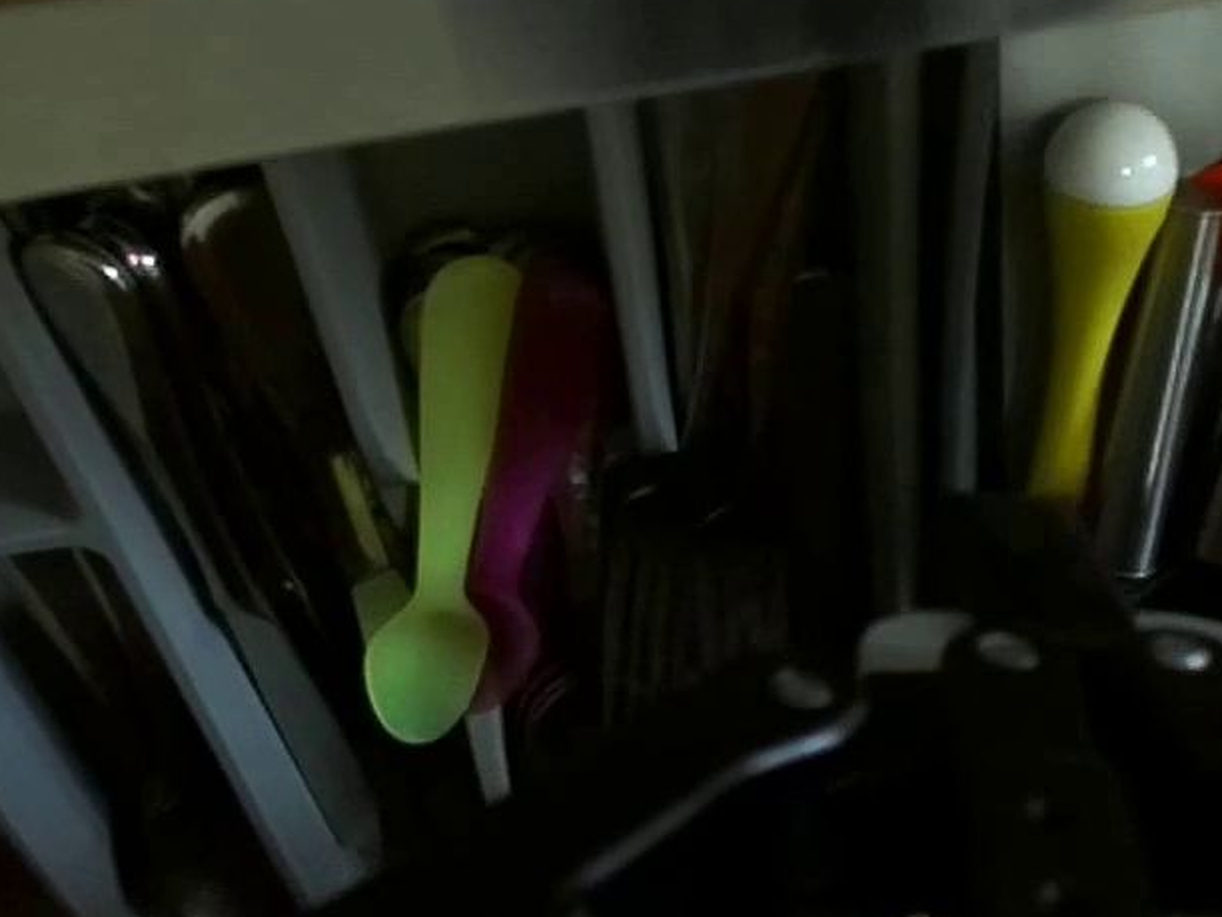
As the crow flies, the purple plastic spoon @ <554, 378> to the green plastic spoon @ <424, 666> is 0.11 m.
